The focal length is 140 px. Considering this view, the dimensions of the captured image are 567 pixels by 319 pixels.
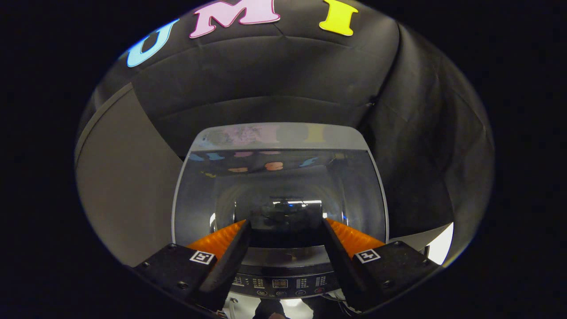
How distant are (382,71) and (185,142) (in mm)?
958

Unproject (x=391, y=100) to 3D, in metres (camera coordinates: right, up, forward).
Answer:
(0.427, 0.289, 0.413)

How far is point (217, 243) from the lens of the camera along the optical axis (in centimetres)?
9.1

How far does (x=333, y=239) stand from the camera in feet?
0.342

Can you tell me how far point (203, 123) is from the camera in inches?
19.73

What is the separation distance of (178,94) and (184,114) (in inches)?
4.41

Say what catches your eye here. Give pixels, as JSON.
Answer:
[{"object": "washing machine", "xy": [283, 266]}]

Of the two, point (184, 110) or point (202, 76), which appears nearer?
point (202, 76)

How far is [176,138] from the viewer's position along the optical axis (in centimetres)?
53.0

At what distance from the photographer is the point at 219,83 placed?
375 millimetres

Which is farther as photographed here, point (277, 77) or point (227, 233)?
point (277, 77)

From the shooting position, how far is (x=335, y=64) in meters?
0.351

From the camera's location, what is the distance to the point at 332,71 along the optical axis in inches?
14.93

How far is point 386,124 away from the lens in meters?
0.484

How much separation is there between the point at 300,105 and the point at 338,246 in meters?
0.521

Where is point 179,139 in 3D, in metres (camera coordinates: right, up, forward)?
(-0.528, 0.122, 0.540)

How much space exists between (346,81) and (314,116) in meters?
0.216
